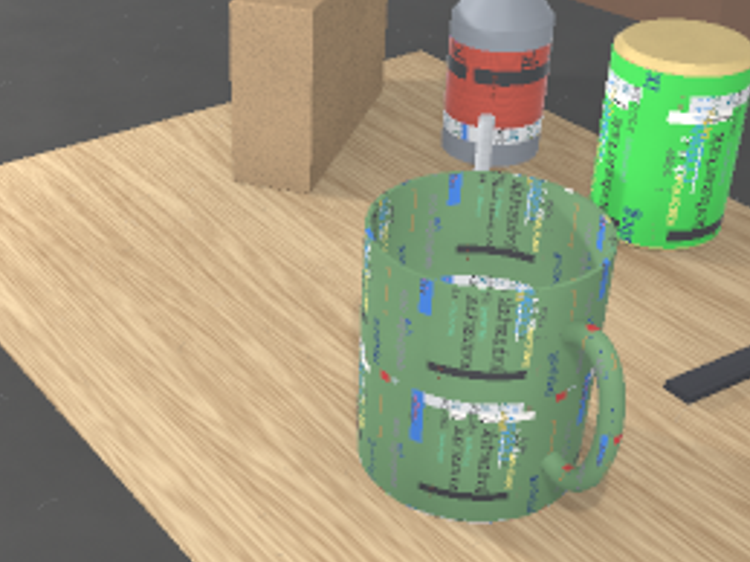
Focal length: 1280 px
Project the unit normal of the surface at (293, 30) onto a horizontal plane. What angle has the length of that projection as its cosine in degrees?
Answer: 0 degrees
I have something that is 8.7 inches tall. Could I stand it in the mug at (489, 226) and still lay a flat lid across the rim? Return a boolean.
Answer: false
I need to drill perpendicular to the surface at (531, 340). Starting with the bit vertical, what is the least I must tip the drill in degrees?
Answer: 90 degrees
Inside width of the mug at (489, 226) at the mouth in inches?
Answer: 3.7 inches
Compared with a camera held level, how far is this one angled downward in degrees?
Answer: 31 degrees
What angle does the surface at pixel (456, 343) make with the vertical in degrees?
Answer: 0 degrees
